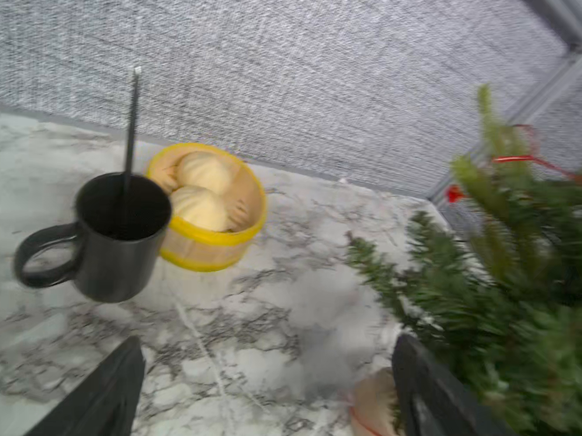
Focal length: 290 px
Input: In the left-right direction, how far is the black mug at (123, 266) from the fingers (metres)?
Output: Left: 0.122 metres
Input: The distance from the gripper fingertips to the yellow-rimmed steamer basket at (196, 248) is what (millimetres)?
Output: 250 millimetres
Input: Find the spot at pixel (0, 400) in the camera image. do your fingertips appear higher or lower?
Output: Higher
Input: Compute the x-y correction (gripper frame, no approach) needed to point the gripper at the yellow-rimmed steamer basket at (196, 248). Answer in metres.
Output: Left: 0.075 metres and down: 0.124 metres
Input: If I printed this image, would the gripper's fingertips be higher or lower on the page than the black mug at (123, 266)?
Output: Lower
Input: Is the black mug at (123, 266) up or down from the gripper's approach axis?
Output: Down
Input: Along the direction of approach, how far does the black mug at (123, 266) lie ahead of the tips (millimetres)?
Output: 136 millimetres
